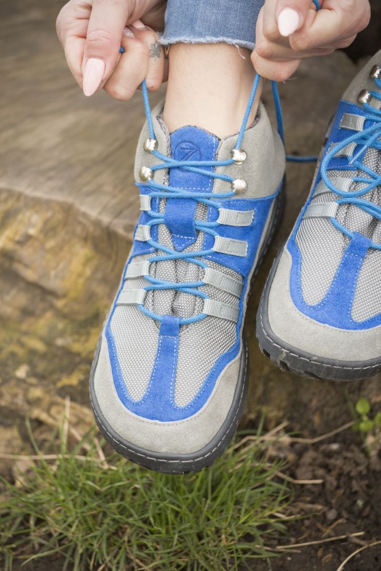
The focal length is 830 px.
### How wide is the black rubber outsole at (227, 426) from the gripper's point of view? Use centimetres.
9.8

### distance from the blue shoelace at (193, 196) to the grey and blue hiking shoe at (187, 293)? Use centimetres.
6.3

### Can I get the width of the grey and blue hiking shoe at (187, 293)? Use centimetres.
8.1

